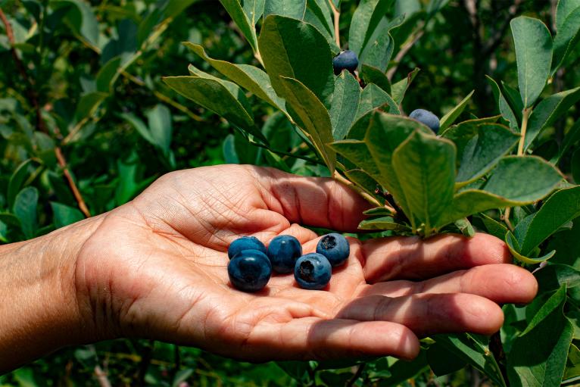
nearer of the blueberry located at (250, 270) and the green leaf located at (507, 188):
green leaf
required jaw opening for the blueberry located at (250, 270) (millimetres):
17
